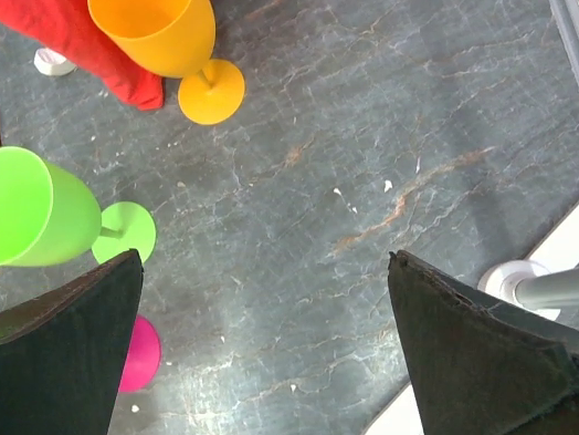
Report the depth value at the spot at column 204, row 103. 45.5cm
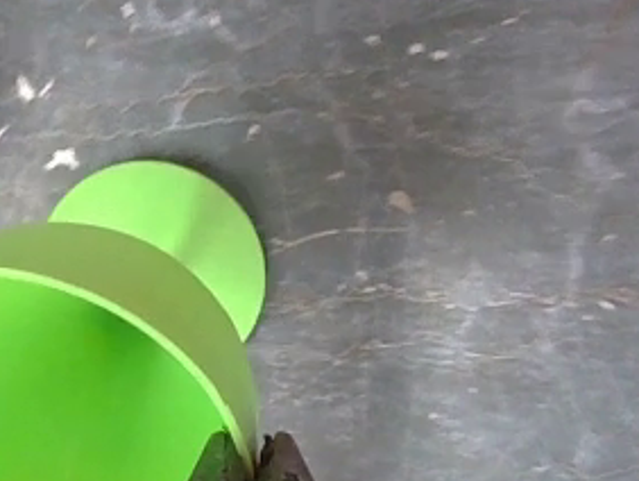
Report the depth value at the spot at column 125, row 287. 13.1cm
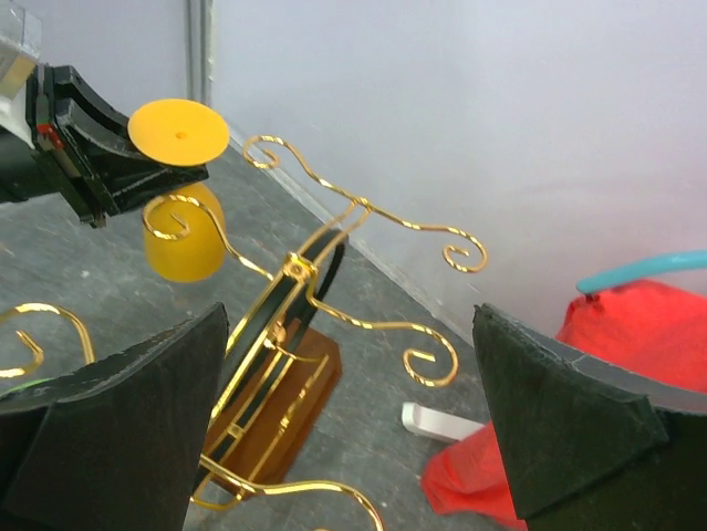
Report the depth value at the spot at column 588, row 431. 7.7cm
